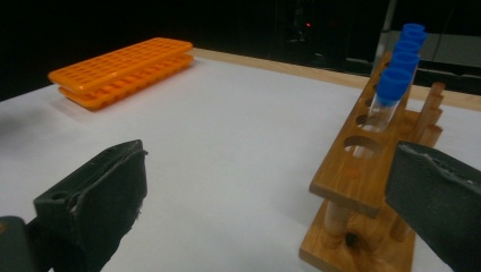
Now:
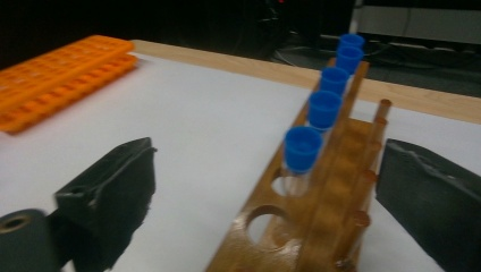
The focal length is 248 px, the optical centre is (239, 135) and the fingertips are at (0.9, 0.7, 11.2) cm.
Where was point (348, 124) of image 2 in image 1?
[403, 113]
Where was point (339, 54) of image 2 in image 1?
[404, 40]
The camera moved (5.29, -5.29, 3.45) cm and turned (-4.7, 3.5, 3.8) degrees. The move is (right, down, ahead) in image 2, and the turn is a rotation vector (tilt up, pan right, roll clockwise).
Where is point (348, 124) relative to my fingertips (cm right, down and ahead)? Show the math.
Match in image 1: (403, 113)
Lens distortion: small
Without the rotation = (403, 113) rotated by (4.7, -3.5, -3.8) degrees = (381, 83)
Parallax in y = 83 - 124 = -41 px
Pixels from centre = 83 - 135 = -52 px
Depth = (focal length * move down - pixels from centre * move ahead) / parallax = (248 * (-5.29) - (-52) * 3.45) / (-41) = (-1311.92 - (-179.4)) / (-41) = -1132.52 / (-41) = 27.6 cm
Right of the camera = (x - centre x) * depth / focal length = (348 - 239) * 27.6 / 248 = 12.1 cm
Down from the camera = (y - centre y) * depth / focal length = (124 - 135) * 27.6 / 248 = -1.2 cm
From the fingertips = (right, down, depth) - fingertips = (12.1, -1.2, 27.6) - (0.9, 0.7, 11.2) = (11.2, -1.9, 16.4) cm
Between the fingers? no
